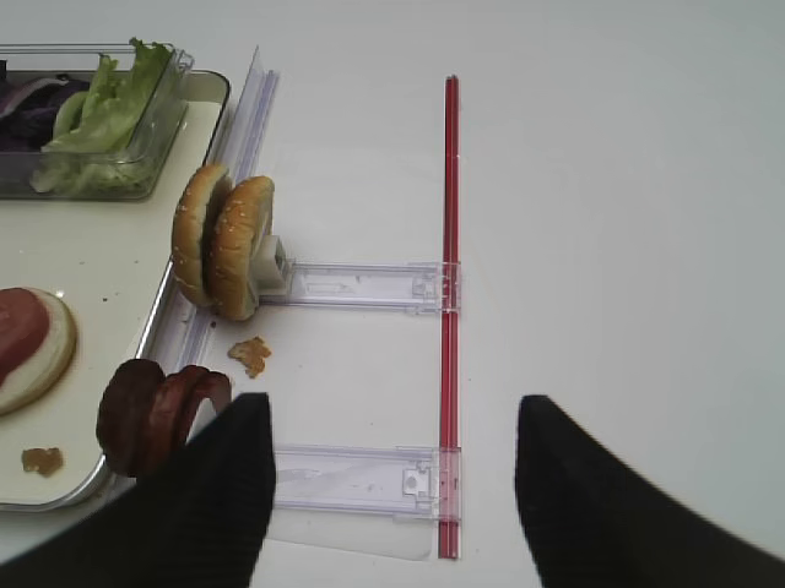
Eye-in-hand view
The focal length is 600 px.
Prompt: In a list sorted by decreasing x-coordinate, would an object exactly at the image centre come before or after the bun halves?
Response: before

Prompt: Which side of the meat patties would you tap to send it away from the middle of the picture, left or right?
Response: right

